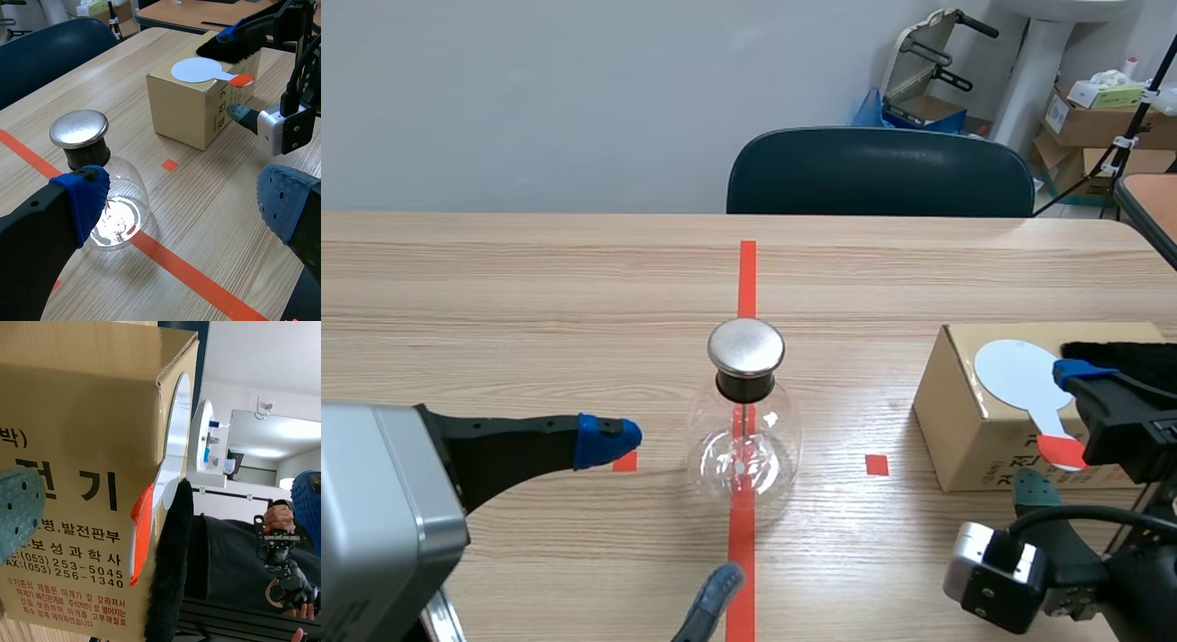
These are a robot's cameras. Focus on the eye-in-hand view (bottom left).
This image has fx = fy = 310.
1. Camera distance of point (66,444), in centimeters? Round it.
About 12 centimeters.
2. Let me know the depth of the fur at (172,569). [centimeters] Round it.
The camera is 16 centimeters from the fur at (172,569).
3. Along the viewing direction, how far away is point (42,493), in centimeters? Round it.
Looks like 11 centimeters.
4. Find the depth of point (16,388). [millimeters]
Roughly 114 millimeters from the viewpoint.
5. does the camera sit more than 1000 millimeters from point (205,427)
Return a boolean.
true
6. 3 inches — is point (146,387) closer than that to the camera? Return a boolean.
false
